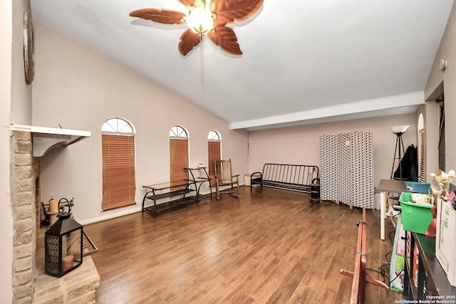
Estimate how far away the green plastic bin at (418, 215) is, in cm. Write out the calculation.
Edge pixels: (413, 193), (413, 232)
Physical size ≈ 25.5 cm
Size in pixels = 232 − 193 = 39 px
Focal length ≈ 180 px
Depth = focal length × physical size ÷ size in pixels = 180 × 25.5 ÷ 39 = 117.7 cm
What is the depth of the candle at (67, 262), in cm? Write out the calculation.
Edge pixels: (67, 255), (67, 270)
Physical size ≈ 13.1 cm
Size in pixels = 270 − 255 = 15 px
Depth = focal length × physical size ÷ size in pixels = 180 × 13.1 ÷ 15 = 157.2 cm
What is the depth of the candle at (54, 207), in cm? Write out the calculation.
Edge pixels: (53, 199), (53, 213)
Physical size ≈ 19.0 cm
Size in pixels = 213 − 199 = 14 px
Depth = focal length × physical size ÷ size in pixels = 180 × 19.0 ÷ 14 = 244.3 cm
